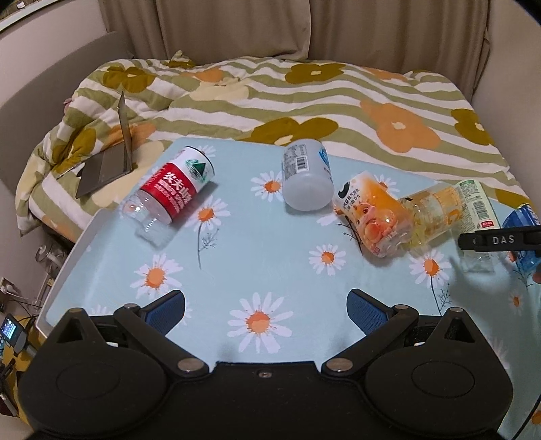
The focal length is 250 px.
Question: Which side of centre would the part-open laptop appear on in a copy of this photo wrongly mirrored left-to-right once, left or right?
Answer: right

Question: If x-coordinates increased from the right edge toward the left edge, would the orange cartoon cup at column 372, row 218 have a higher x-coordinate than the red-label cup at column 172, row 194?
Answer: no

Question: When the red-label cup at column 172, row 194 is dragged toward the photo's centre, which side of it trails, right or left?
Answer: left

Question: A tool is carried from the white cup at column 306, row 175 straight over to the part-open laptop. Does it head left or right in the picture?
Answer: left

